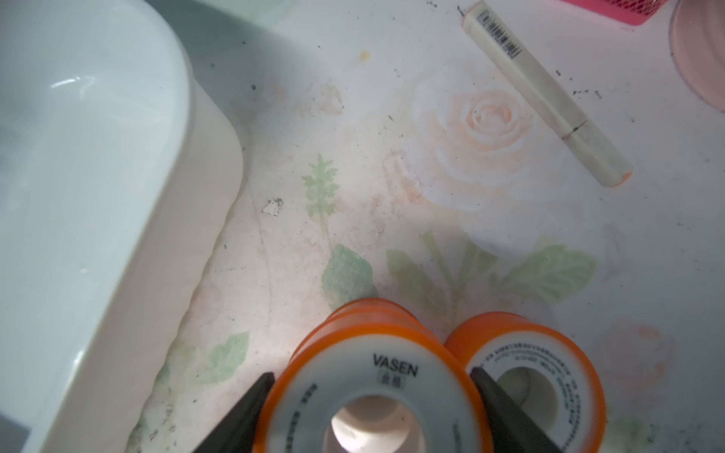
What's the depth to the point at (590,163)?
The camera is 5.8 in from the point at (590,163).
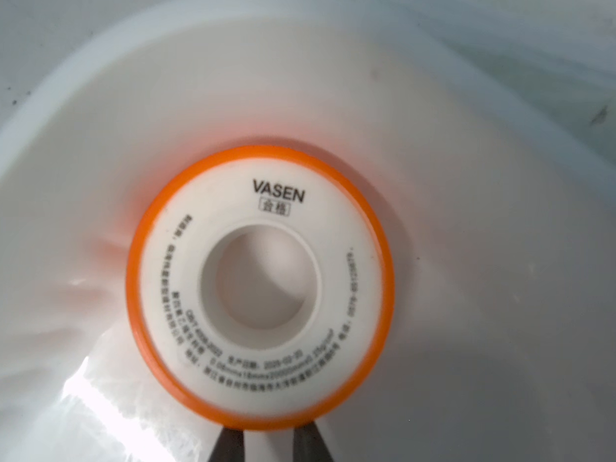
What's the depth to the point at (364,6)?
The camera is 5.4 in from the point at (364,6).
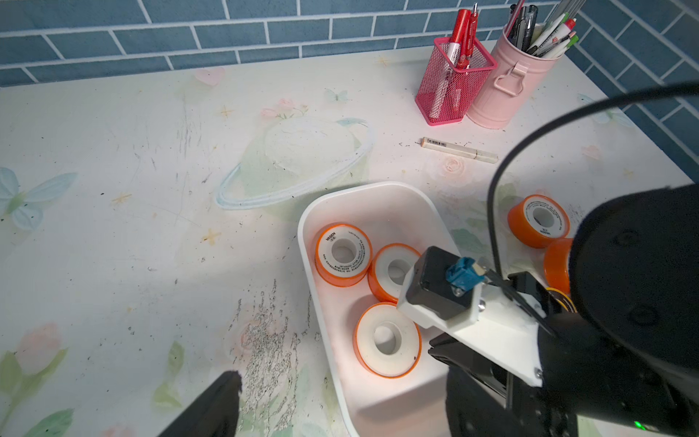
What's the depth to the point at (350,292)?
The camera is 12.1 in from the point at (350,292).
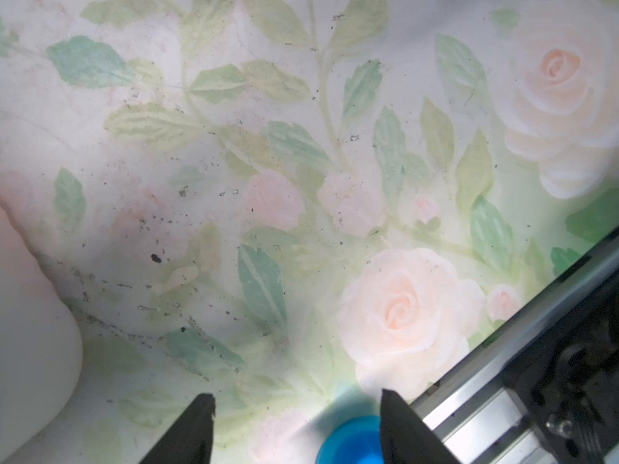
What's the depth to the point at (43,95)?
The camera is 6.0 in from the point at (43,95).
